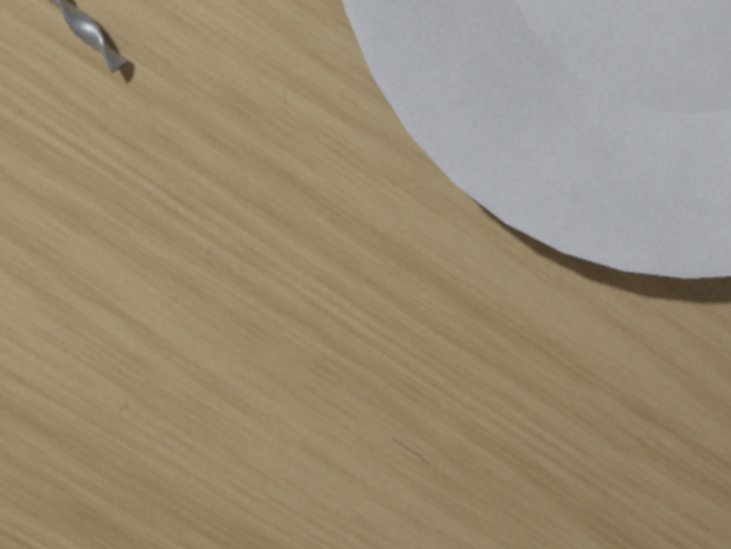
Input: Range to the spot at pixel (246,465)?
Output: 0.260m.
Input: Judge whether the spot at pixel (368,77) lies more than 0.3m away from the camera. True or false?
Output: False.
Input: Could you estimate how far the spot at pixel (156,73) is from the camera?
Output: 0.234m.
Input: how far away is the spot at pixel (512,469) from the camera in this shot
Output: 0.260m.
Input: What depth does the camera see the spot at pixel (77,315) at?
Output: 0.249m.
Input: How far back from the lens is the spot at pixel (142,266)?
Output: 0.246m.
